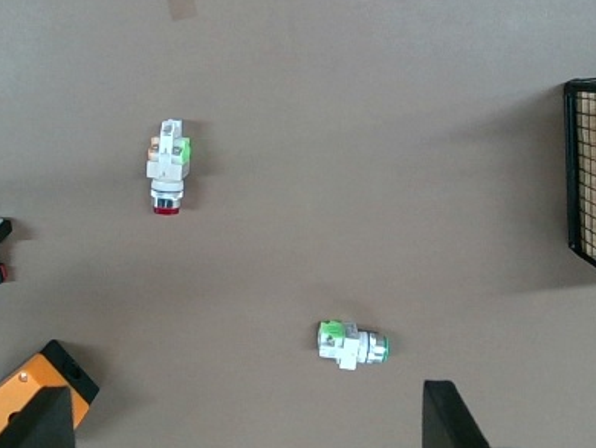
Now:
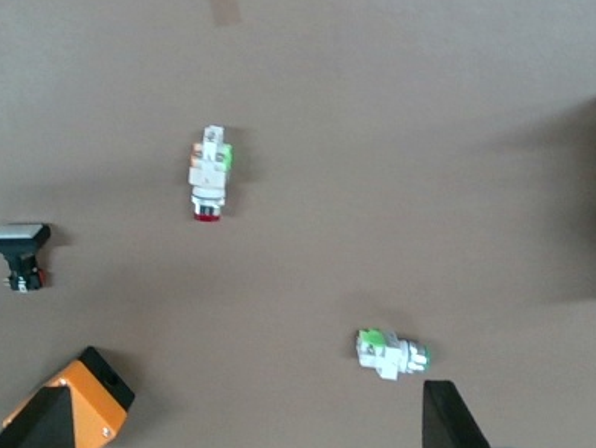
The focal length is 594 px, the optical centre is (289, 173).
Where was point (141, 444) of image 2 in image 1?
[105, 437]
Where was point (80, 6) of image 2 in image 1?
[37, 1]
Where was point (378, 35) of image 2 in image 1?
[334, 28]
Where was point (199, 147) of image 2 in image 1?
[156, 141]
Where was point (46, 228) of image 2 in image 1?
[7, 222]
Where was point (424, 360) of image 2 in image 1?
[383, 350]
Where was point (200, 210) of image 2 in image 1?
[159, 203]
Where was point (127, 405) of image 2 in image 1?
[90, 399]
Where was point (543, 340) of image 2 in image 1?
[502, 330]
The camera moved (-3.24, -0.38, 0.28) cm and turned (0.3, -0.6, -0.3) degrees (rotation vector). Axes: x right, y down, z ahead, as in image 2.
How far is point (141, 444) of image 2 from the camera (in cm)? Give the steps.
In image 1: (105, 437)
Lens distortion: small
With the camera's turn undone = (105, 437) rotated by (-0.3, 0.6, 0.3) degrees = (110, 439)
Disparity in x = 110 - 141 = -31 px
Pixels from centre = 110 - 289 = -179 px
Depth = (focal length * move right - pixels from centre * move ahead) / disparity = (594 * (-3.24) - (-179) * 0.28) / (-31) = (-1924.56 - (-50.12)) / (-31) = -1874.44 / (-31) = 60.5 cm
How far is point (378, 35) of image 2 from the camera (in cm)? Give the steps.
In image 1: (334, 28)
Lens distortion: small
With the camera's turn undone = (334, 28) rotated by (-0.3, 0.6, 0.3) degrees = (341, 31)
Disparity in x = 341 - 378 = -37 px
Pixels from centre = 341 - 289 = 52 px
Depth = (focal length * move right - pixels from centre * move ahead) / disparity = (594 * (-3.24) - 52 * 0.28) / (-37) = (-1924.56 - 14.56) / (-37) = -1939.12 / (-37) = 52.4 cm
